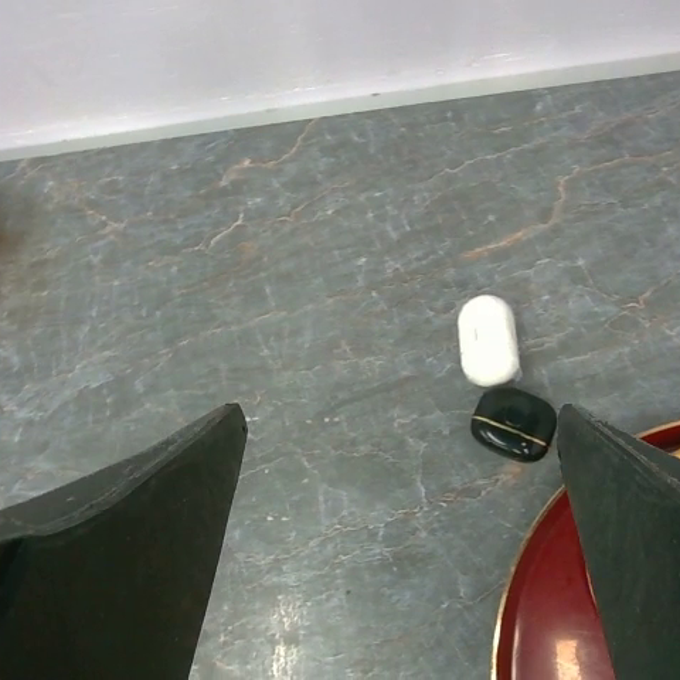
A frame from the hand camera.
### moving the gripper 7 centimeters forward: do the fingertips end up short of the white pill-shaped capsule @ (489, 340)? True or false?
true

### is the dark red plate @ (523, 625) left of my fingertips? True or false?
false

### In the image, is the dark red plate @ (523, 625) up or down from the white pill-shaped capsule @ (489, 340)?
down

